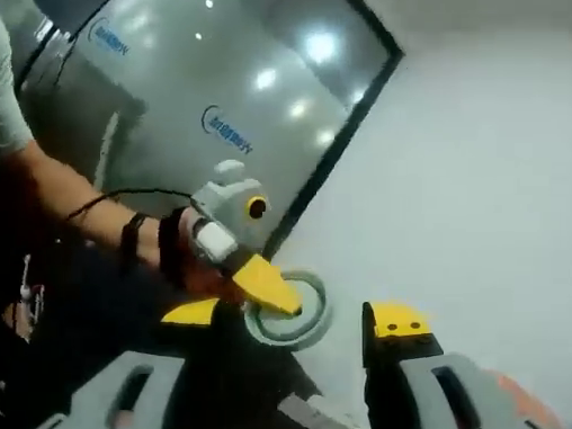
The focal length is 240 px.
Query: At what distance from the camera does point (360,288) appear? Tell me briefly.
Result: Roughly 65.1 centimeters from the viewpoint.
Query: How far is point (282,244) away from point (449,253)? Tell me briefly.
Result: Around 70.9 centimeters.
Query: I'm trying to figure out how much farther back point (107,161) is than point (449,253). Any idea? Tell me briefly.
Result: by 21.2 centimeters
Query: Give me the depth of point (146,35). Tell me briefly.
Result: Roughly 58.9 centimeters.
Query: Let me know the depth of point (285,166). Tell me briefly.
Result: Looks like 99.7 centimeters.
